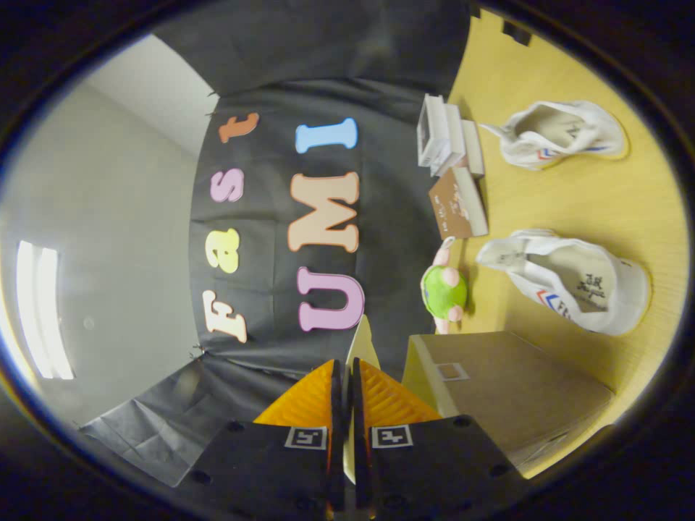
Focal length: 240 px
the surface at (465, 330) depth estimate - 50.9 centimeters
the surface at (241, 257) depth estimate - 109.0 centimeters
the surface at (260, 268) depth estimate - 107.9 centimeters
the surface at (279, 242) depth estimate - 105.1 centimeters
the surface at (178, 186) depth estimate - 139.5 centimeters
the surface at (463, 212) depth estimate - 46.3 centimeters
